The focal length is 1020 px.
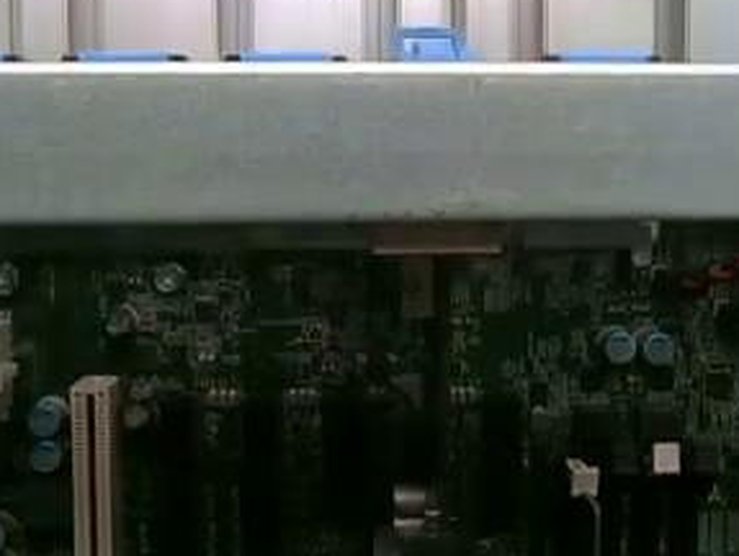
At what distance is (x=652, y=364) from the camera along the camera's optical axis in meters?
0.262

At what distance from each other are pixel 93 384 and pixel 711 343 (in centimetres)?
15.7

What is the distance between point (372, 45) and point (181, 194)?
17.4 centimetres

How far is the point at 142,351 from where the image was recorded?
0.260m

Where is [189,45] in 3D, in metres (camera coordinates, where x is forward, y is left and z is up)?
(0.270, 0.048, 0.062)

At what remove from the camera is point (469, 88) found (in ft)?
0.351

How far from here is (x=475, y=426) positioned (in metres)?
0.263

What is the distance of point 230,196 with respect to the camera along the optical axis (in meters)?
0.107

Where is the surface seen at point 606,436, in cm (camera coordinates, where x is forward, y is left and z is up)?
(26.0, -6.1, -4.1)

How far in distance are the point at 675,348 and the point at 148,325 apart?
13.6 centimetres

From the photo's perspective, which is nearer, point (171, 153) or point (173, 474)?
point (171, 153)

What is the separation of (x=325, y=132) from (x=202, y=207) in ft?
0.050

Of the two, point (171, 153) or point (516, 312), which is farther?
point (516, 312)

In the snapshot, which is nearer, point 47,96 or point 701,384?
point 47,96

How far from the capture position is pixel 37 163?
0.349ft

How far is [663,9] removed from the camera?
27.4 cm

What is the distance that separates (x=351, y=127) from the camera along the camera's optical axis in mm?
107

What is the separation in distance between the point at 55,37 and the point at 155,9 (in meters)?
0.027

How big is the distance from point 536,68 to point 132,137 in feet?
0.142

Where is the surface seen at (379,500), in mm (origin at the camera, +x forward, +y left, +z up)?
(264, -3, -57)

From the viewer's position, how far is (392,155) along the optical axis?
0.352 ft
